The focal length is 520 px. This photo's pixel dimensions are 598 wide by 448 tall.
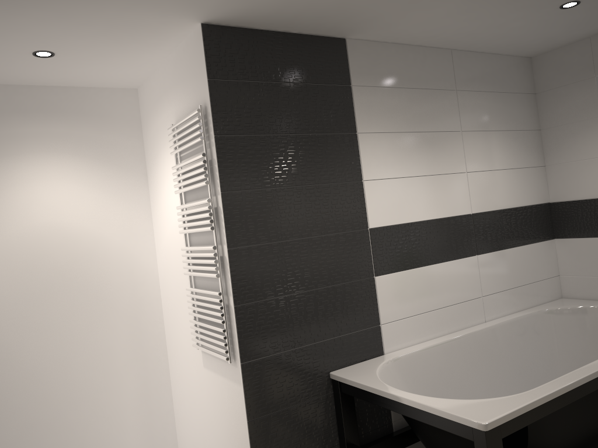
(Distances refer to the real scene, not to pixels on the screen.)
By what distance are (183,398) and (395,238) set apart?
5.56 feet

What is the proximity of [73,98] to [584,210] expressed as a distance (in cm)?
361

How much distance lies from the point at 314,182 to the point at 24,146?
1.81 metres

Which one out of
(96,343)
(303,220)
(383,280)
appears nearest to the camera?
(303,220)

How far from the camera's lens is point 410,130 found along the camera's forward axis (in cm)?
323

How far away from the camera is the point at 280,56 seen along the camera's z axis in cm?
277

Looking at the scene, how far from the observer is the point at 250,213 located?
260 cm

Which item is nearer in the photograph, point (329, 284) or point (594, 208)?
point (329, 284)

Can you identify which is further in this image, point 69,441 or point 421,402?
point 69,441

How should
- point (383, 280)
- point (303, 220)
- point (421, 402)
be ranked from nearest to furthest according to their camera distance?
point (421, 402) < point (303, 220) < point (383, 280)

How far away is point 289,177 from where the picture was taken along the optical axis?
274 cm

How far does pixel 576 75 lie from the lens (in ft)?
12.1

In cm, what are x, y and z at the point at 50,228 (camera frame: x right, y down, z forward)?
(-153, 13, 320)

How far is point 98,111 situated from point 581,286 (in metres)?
3.63

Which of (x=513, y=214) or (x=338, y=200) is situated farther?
(x=513, y=214)

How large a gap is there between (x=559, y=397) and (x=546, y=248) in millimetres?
1904

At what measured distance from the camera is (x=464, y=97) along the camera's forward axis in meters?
3.52

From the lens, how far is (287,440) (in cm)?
261

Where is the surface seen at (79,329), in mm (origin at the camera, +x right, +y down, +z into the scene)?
(-1372, 766, 3239)

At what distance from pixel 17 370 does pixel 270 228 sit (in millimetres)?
1772

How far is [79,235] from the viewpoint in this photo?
3.28 meters

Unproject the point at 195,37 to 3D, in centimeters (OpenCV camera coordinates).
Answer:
(-52, -86, 261)

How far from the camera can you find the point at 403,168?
318 cm
